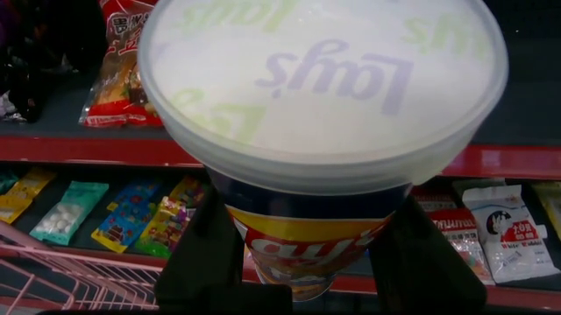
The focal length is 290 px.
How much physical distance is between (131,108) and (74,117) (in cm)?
14.0

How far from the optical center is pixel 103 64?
466 mm

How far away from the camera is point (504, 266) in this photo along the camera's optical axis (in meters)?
0.62

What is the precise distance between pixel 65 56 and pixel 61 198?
0.51 metres

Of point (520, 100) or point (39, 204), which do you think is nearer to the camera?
point (520, 100)

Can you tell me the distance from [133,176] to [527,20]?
1.05 m

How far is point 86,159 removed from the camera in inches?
17.32

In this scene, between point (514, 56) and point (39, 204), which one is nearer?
point (514, 56)

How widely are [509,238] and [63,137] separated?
0.92 m

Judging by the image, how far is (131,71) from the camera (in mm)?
429

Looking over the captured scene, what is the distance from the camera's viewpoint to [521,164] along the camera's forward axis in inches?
12.99

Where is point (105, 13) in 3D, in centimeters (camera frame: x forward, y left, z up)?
(48.0, 30.3, 26.2)

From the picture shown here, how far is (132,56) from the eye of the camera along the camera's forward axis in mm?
436

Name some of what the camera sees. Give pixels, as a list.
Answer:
- pink cart (61, 284)

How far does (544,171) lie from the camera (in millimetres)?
329

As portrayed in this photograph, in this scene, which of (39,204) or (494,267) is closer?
(494,267)

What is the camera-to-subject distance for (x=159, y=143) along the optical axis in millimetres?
407

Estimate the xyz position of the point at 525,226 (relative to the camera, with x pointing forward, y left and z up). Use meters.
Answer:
(0.656, -0.569, -0.142)
